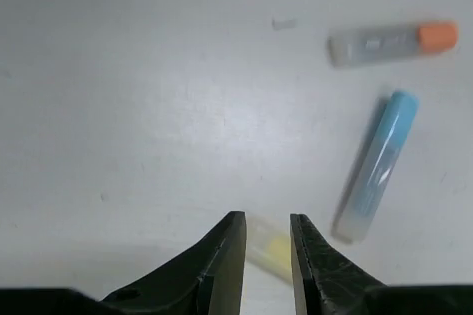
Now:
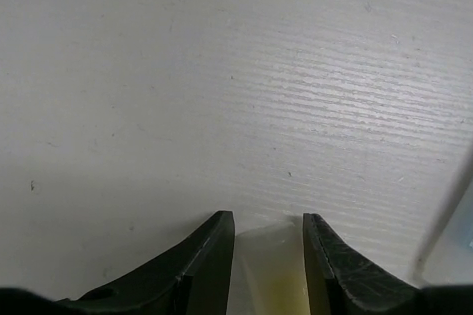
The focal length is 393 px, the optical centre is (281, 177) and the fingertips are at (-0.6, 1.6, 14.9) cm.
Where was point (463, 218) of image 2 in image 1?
[356, 196]
